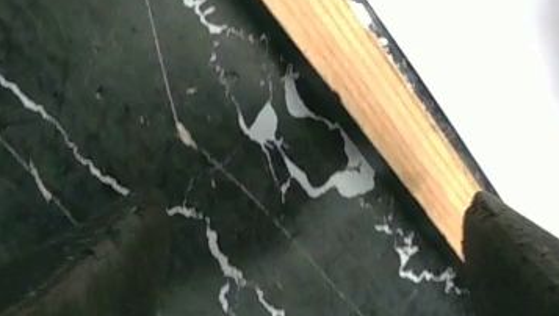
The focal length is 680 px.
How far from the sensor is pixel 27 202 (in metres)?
0.155

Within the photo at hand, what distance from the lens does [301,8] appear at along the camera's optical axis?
0.141 metres

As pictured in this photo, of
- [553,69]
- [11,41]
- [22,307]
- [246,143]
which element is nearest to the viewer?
[22,307]

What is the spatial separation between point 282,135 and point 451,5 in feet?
0.185

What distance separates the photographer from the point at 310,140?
6.83 inches

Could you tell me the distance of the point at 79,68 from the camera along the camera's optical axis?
0.492 feet

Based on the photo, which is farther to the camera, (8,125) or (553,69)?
(553,69)

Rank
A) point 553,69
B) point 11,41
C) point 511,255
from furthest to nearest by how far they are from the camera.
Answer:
point 553,69 > point 11,41 > point 511,255

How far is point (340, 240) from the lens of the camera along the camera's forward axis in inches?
7.29

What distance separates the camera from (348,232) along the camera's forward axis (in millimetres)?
185

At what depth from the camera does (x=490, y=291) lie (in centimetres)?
12.3

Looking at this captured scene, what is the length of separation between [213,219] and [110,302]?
61mm

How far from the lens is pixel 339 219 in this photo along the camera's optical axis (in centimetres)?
18.3

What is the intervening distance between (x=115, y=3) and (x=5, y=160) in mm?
41

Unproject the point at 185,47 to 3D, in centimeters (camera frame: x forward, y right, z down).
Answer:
(15.6, -2.1, -2.5)

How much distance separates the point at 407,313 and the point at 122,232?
0.358 ft

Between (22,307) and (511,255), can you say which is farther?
(511,255)

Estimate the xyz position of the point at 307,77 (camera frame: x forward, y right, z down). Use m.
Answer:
(0.168, 0.007, -0.020)

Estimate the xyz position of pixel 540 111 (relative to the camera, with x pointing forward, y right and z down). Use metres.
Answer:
(0.195, 0.078, -0.014)

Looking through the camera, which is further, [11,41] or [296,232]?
[296,232]

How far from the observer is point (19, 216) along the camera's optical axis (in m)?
0.155

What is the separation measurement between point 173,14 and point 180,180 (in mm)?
40

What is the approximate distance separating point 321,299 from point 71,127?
8.2 cm
